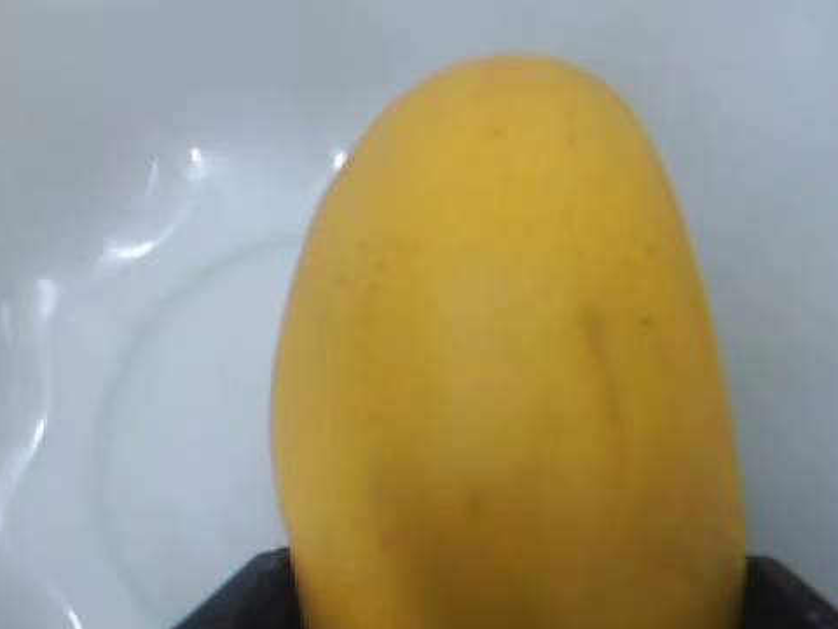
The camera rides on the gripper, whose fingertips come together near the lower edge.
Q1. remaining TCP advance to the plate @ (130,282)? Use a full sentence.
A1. In the gripper's forward direction, the gap from the tips to the plate @ (130,282) measures 6.9 centimetres.

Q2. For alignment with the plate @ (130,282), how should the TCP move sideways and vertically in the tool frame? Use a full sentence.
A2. Getting the TCP in line with the plate @ (130,282) takes 7.6 centimetres to the left and 3.0 centimetres up.

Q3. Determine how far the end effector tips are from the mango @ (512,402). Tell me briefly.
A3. Straight-line range from the fingertips to the mango @ (512,402): 4.7 centimetres.

